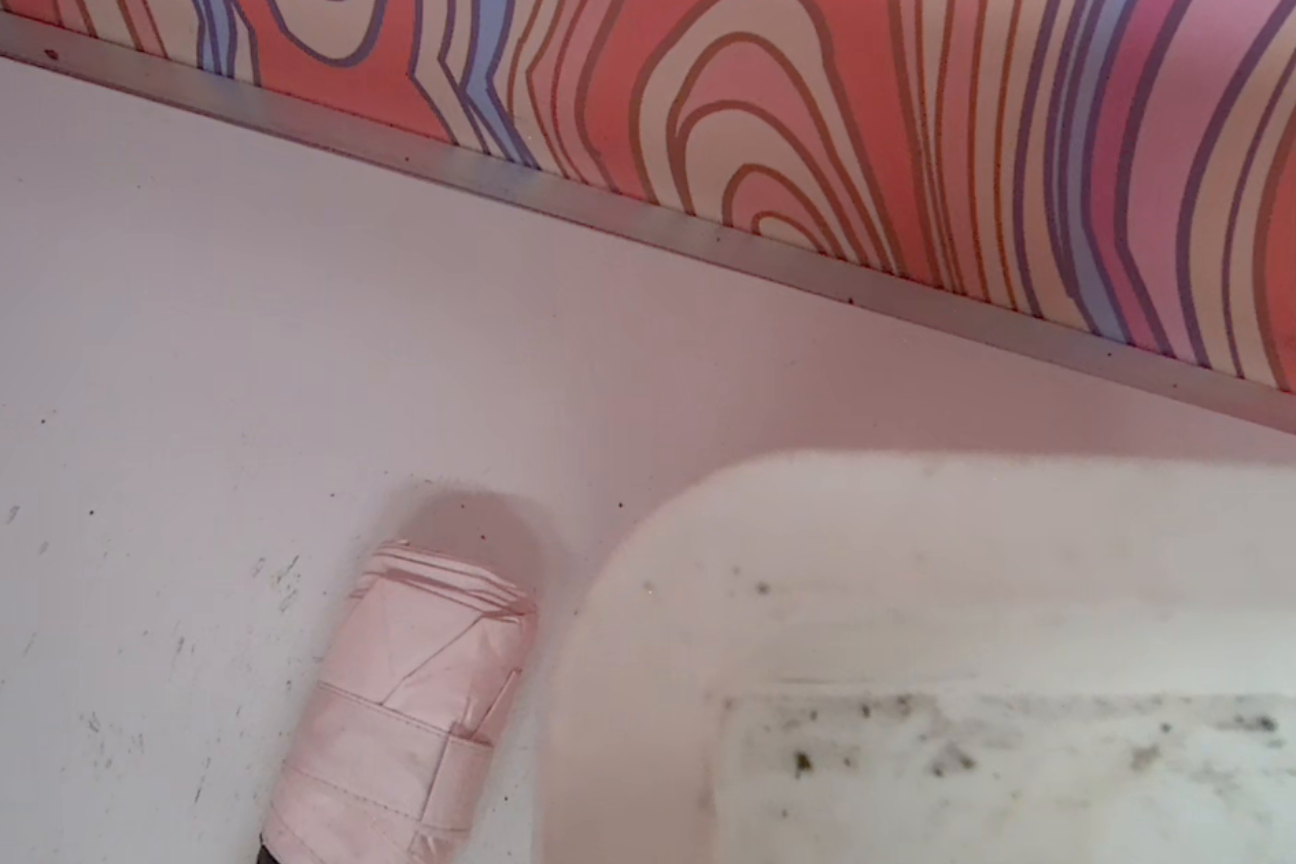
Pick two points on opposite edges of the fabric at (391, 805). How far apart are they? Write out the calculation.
Physical size ≈ 6.4 cm
Edge pixels: (283, 768), (467, 831)
Apparent size = √((467 - 283)² + (831 - 768)²) = 194 px
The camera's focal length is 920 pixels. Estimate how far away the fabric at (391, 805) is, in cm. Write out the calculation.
Distance from the camera = focal length × physical size / apparent size = 920 × 6.4 / 194 = 30.4 cm
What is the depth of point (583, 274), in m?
0.41
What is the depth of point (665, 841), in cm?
8.1
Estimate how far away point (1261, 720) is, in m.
0.12
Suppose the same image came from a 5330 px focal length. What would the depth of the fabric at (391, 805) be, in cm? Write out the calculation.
Distance from the camera = focal length × physical size / apparent size = 5330 × 6.4 / 194 = 175.8 cm
